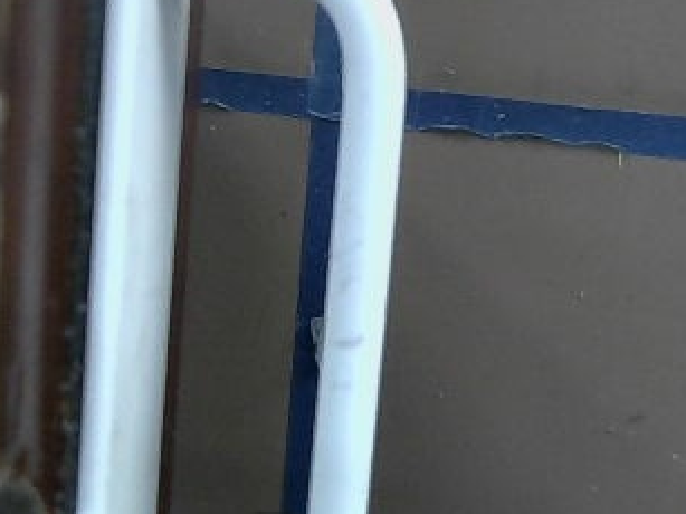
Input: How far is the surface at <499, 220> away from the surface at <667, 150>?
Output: approx. 4.3 cm
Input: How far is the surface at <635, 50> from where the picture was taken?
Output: approx. 23.7 cm
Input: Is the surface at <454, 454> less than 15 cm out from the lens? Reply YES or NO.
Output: NO
